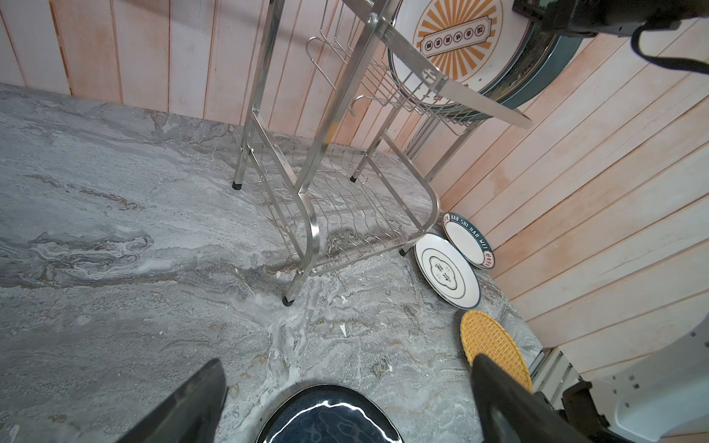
Straight-line range from the fingertips to the dish rack near x=307, y=214: 0.212 m.
In the pointing direction, the distance still to close between the jaws and the dark navy plate near x=326, y=418 is 0.113 m.
Centering the tool tip on the dark navy plate near x=326, y=418 calls for a sideways translation of 0.023 m left.
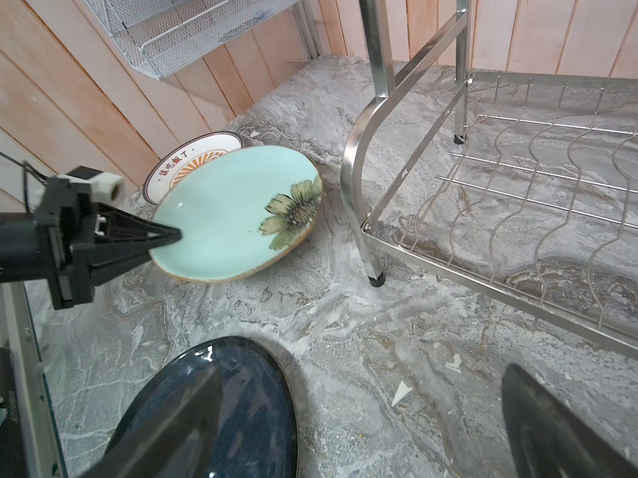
Straight-line range from the fingertips to the pale green flowered plate near x=232, y=219: 0.311 m.
In the pointing direction, the distance still to close between the jaws and the dark navy plate near x=257, y=421 is 0.074 m.
Centering the tool tip on the dark navy plate near x=257, y=421 calls for a sideways translation of 0.079 m left.
